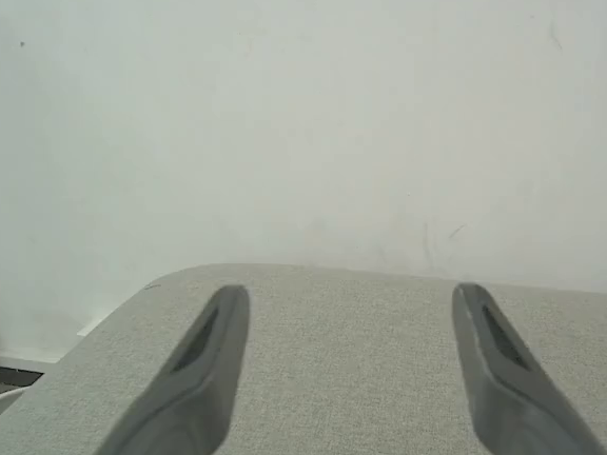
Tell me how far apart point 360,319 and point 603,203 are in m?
0.343

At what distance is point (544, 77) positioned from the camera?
522 mm

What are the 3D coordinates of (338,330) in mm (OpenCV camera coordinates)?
(28, 81, 409)

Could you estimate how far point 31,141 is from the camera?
0.745 meters

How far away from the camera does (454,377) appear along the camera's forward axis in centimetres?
34.3

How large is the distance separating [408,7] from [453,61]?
0.243 ft

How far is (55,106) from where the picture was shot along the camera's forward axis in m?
0.710

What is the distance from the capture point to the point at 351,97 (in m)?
0.592

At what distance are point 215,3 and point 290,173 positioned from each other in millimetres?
210

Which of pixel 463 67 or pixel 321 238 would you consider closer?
pixel 463 67

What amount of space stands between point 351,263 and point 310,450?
39.1cm

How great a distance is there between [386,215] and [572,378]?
0.343 meters

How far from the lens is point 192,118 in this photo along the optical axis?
661mm

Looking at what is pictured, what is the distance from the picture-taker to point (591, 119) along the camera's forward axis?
1.723 ft

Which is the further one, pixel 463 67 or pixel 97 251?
pixel 97 251

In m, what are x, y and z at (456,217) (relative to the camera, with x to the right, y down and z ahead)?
(0.186, -0.012, 0.616)

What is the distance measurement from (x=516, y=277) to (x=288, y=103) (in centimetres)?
35.2

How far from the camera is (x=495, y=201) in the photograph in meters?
0.593

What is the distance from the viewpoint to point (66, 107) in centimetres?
70.5

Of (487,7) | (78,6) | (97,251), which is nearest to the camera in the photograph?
(487,7)

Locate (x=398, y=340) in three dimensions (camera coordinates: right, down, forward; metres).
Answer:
(0.071, 0.086, 0.386)

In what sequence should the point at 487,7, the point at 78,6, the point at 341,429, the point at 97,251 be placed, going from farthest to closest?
the point at 97,251 → the point at 78,6 → the point at 487,7 → the point at 341,429

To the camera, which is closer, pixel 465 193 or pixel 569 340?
pixel 569 340
